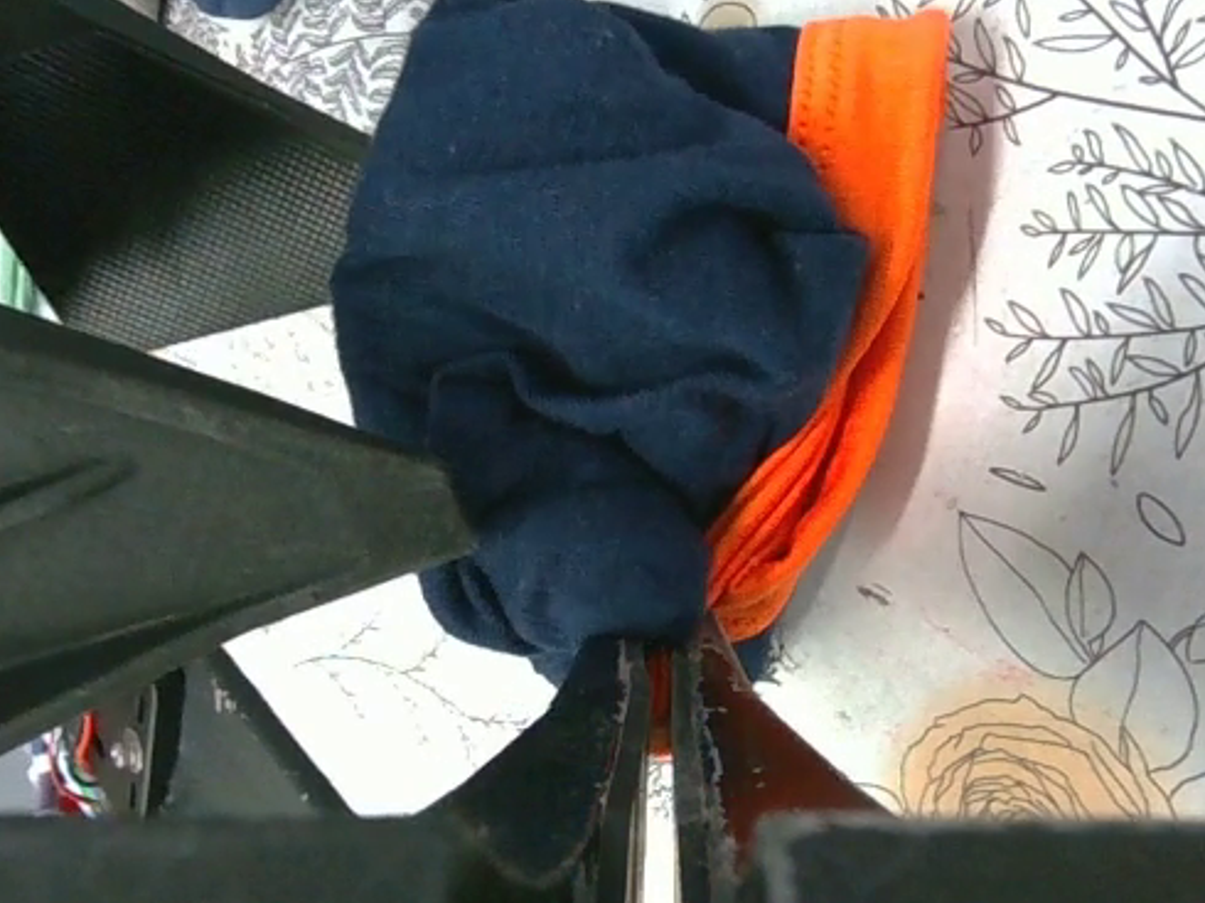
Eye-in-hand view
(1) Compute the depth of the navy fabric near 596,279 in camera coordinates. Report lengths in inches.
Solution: 4.8 in
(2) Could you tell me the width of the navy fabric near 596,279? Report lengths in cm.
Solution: 6.1 cm
